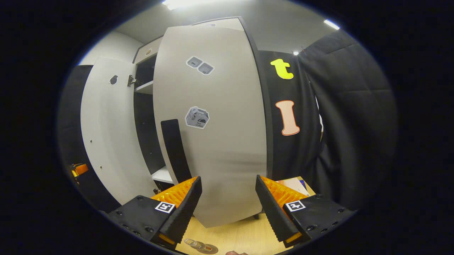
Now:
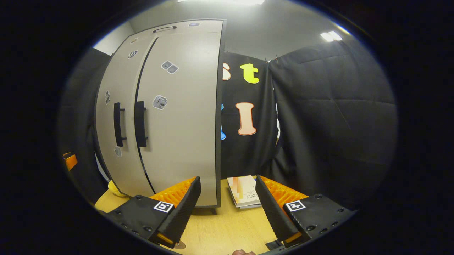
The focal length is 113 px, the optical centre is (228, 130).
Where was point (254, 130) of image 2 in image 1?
[297, 129]
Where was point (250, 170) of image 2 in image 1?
[294, 171]
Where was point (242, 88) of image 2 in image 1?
[278, 86]
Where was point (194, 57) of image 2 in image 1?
[226, 57]
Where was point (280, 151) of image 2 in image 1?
[325, 148]
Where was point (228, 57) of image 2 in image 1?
[256, 54]
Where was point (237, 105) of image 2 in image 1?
[277, 104]
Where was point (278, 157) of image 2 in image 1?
[323, 155]
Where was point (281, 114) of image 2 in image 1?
[322, 109]
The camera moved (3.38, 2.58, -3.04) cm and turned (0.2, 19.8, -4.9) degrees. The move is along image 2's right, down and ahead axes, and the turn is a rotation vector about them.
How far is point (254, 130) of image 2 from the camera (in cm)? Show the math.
In image 1: (297, 129)
Lens distortion: too large to triangulate
Depth ≈ 97.0 cm
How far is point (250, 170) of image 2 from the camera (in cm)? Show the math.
In image 1: (294, 171)
Lens distortion: too large to triangulate
Depth ≈ 98.6 cm
